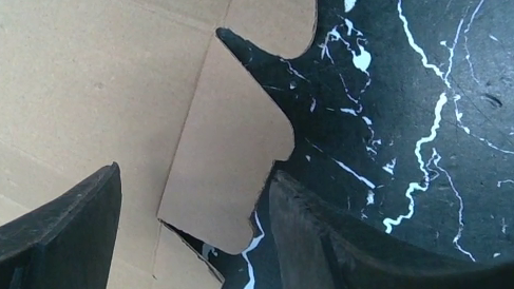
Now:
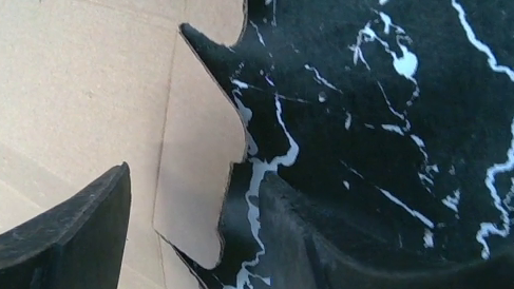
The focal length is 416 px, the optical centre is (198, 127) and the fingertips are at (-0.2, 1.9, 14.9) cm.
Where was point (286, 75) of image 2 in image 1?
[262, 66]
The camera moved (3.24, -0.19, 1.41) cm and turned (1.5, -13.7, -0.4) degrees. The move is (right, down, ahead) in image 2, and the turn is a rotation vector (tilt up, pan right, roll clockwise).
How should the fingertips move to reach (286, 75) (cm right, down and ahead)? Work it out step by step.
In image 1: (262, 66)
Lens distortion: small
With the camera's turn undone = (262, 66) rotated by (-1.5, 13.7, 0.4) degrees = (370, 74)
Disparity in x = 370 - 286 = 84 px
Pixels from centre = 370 - 198 = 172 px
Depth = (focal length * move right - pixels from centre * move ahead) / disparity = (416 * 3.24 - 172 * 1.41) / 84 = (1347.84 - 242.52) / 84 = 1105.32 / 84 = 13.2 cm
Right of the camera = (x - centre x) * depth / focal length = (286 - 198) * 13.2 / 416 = 2.8 cm
Down from the camera = (y - centre y) * depth / focal length = (75 - 127) * 13.2 / 416 = -1.6 cm
From the fingertips = (right, down, depth) - fingertips = (2.8, -1.6, 13.2) - (-0.2, 1.9, 14.9) = (3.0, -3.5, -1.7) cm
Would closing now pinch that exact spot? no
